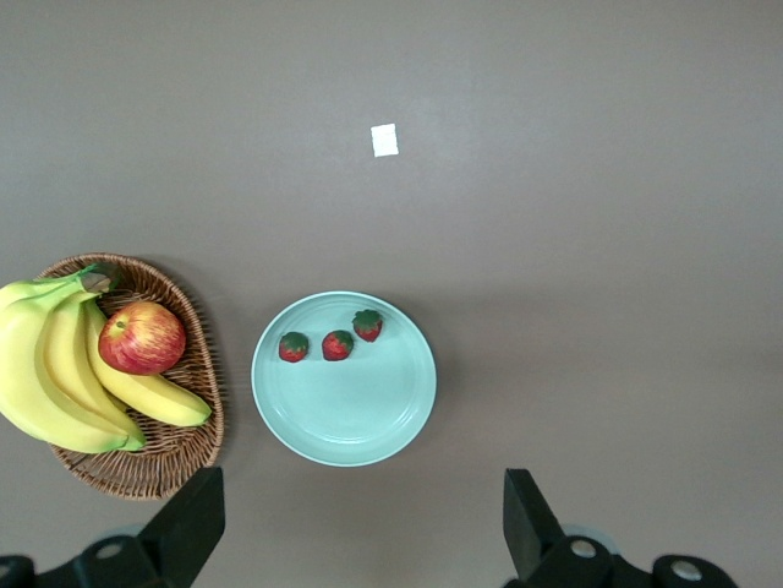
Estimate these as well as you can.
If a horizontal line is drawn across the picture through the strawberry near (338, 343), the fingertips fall below it.
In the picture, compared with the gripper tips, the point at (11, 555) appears lower.
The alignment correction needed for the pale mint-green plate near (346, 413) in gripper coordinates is 45 mm to the left and 99 mm down.
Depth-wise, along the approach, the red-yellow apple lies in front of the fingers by 289 mm.
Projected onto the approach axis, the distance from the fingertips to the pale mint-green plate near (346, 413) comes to 364 mm.
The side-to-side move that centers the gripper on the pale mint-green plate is 45 mm to the left.
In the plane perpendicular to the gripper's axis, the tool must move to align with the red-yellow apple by 233 mm to the left and 0 mm up.
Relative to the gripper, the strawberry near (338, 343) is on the left.
